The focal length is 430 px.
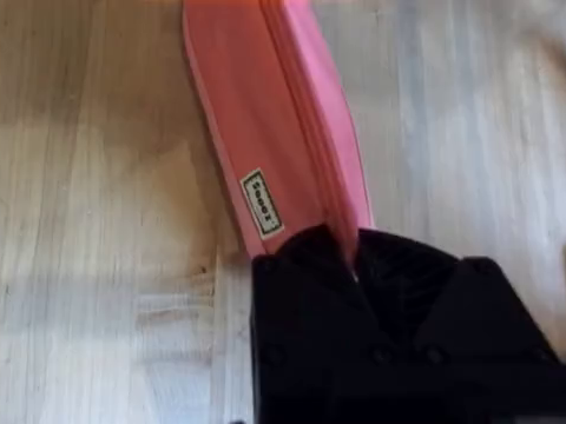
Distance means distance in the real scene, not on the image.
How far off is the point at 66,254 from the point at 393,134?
0.800 ft

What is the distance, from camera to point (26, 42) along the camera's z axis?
0.850ft

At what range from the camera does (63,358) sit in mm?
228

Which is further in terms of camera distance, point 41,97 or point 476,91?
point 476,91

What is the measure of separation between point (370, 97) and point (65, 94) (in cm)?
21.7

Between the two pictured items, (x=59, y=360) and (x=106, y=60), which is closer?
(x=59, y=360)

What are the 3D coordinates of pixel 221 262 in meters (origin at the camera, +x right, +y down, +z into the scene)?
(-0.039, 0.032, 0.269)

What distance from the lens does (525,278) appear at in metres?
0.34

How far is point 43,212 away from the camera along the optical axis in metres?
0.24

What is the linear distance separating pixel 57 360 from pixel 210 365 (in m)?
0.09

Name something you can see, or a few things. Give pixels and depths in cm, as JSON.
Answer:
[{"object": "small pale rectangular label", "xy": [262, 203], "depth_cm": 22.5}]

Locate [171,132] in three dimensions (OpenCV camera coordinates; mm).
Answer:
(-73, -52, 277)

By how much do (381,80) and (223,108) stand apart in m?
0.16

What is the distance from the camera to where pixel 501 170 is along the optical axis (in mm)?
360

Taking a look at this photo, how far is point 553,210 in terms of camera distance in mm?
368

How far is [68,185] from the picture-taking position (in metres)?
0.25

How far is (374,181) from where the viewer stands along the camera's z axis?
319 mm

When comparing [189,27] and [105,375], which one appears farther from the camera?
[189,27]
